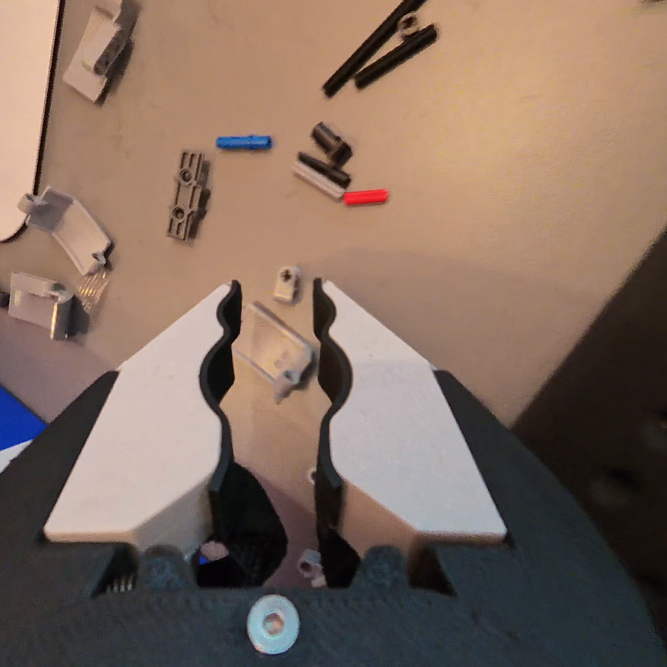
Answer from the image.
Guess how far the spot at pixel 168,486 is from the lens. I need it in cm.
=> Roughly 6.6 centimetres.
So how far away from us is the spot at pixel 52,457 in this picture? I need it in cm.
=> Roughly 6.8 centimetres.
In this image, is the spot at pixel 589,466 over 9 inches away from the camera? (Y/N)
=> N.
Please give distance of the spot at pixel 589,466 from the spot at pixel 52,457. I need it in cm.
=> Roughly 14.6 centimetres.
